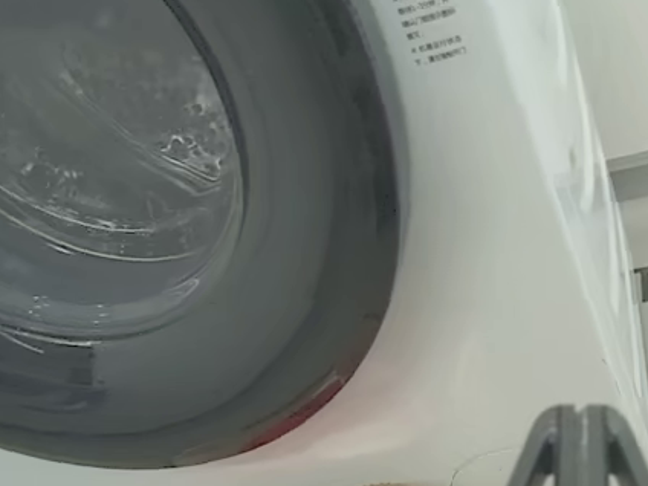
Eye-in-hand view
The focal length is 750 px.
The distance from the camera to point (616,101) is 96.7 cm.
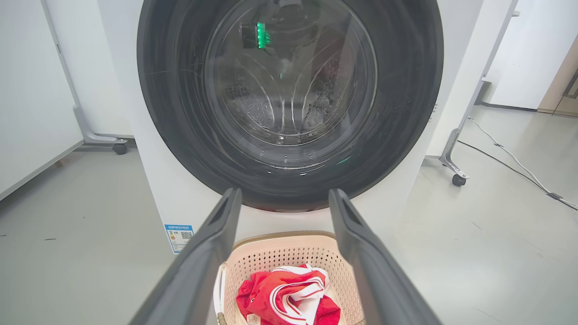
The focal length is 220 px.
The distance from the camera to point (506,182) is 108.2 cm.
